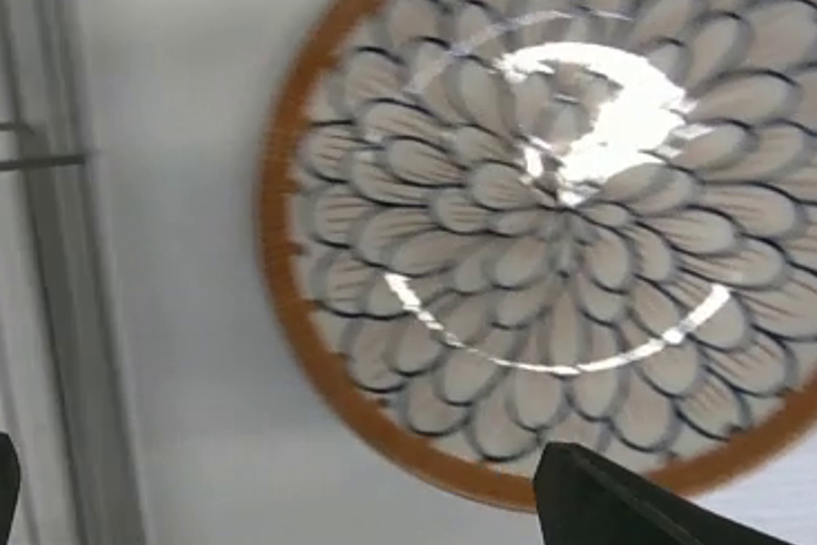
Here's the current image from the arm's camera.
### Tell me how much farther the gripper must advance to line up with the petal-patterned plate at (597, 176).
156 millimeters

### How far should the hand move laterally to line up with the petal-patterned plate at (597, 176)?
right 112 millimeters

